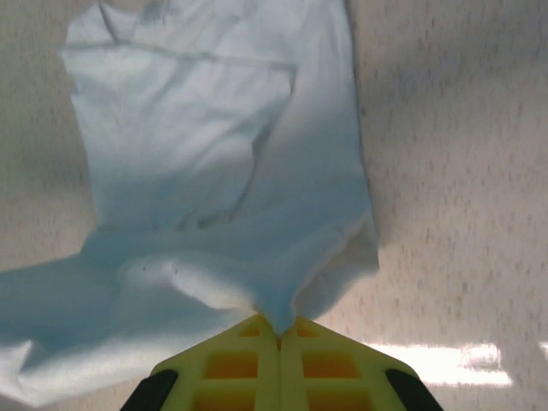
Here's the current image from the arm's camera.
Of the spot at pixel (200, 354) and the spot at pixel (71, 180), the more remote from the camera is the spot at pixel (71, 180).
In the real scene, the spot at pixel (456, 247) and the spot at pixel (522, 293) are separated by 47 millimetres, point to point.
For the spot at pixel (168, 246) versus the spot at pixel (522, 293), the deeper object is the spot at pixel (168, 246).
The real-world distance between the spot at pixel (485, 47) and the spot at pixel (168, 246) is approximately 289 millimetres.
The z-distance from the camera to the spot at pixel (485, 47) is 219 millimetres.
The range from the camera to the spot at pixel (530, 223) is 211 millimetres.
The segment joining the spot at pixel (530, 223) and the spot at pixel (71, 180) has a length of 434 millimetres.
